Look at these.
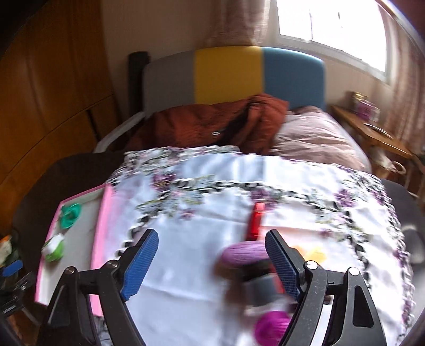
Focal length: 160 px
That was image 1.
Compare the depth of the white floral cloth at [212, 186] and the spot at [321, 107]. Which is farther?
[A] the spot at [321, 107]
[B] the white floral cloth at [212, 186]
[A] the spot at [321, 107]
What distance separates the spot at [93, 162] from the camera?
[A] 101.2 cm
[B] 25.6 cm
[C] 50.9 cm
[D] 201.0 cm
[C] 50.9 cm
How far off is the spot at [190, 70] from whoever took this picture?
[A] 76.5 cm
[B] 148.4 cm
[A] 76.5 cm
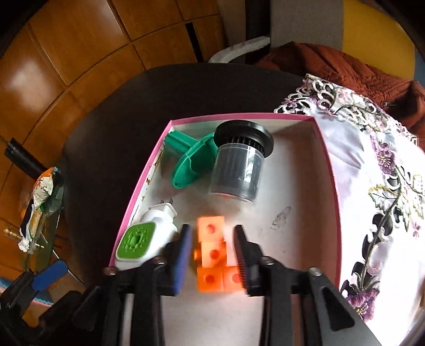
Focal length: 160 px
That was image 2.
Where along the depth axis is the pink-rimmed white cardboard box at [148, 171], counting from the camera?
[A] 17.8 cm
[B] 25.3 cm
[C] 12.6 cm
[A] 17.8 cm
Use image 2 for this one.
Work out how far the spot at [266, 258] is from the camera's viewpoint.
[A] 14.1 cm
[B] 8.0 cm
[B] 8.0 cm
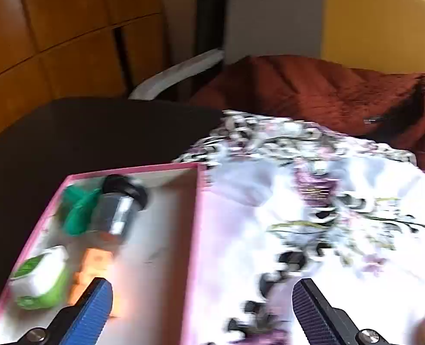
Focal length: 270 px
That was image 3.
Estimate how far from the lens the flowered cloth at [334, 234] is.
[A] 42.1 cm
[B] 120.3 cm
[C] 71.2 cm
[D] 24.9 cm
[D] 24.9 cm
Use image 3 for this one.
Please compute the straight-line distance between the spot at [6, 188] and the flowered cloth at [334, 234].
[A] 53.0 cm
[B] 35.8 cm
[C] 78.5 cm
[A] 53.0 cm
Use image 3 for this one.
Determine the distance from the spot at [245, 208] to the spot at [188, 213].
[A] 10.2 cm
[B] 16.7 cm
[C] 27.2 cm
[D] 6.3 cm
[D] 6.3 cm
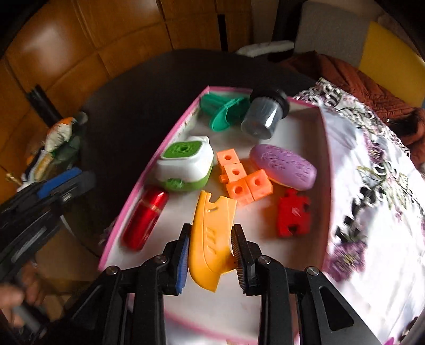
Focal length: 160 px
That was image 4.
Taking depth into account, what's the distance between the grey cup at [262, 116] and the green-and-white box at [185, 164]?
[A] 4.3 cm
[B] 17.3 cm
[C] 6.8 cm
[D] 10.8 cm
[D] 10.8 cm
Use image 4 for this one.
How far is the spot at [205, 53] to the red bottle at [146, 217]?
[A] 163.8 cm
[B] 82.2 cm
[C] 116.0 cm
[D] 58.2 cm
[D] 58.2 cm
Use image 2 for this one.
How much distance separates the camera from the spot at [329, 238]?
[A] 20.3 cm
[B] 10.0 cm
[B] 10.0 cm
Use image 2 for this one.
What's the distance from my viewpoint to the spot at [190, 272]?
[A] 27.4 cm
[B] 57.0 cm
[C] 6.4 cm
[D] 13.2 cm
[D] 13.2 cm
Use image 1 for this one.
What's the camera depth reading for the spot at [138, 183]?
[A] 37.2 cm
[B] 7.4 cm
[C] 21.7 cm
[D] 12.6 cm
[A] 37.2 cm
